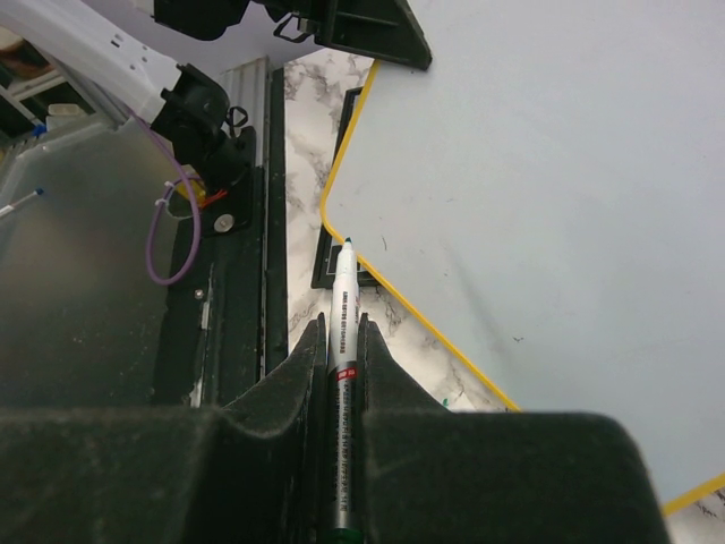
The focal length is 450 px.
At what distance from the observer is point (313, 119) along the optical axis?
2.112 feet

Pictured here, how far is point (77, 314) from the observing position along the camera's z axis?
576 mm

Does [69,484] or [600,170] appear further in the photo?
[600,170]

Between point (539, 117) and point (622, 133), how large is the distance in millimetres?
48

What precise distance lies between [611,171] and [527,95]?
6.7 cm

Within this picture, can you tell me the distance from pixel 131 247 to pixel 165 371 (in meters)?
0.221

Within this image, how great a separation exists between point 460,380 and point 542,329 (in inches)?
4.11

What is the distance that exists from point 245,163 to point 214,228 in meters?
0.103

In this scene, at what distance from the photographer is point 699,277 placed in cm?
23.6

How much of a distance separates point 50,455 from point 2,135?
3014 mm

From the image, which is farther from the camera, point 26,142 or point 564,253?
point 26,142

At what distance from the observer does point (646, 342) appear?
26.0 cm

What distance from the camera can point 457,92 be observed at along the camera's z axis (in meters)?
0.300

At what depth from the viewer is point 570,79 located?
0.249 metres

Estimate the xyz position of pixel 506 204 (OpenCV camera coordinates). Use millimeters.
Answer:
(94, -47, 296)

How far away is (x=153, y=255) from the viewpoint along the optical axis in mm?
589

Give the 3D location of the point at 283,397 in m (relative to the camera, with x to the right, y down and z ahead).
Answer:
(-0.016, 0.024, 0.086)

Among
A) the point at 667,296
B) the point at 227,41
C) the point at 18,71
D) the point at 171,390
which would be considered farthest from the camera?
the point at 18,71

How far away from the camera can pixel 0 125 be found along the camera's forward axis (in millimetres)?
2249

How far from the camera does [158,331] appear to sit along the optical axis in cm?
51.6

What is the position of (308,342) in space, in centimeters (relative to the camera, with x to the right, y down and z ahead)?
(-1.6, 1.9, 12.5)

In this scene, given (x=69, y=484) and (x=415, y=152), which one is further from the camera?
(x=415, y=152)

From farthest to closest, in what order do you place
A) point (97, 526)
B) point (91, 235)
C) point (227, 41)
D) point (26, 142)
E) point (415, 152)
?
1. point (26, 142)
2. point (227, 41)
3. point (91, 235)
4. point (415, 152)
5. point (97, 526)
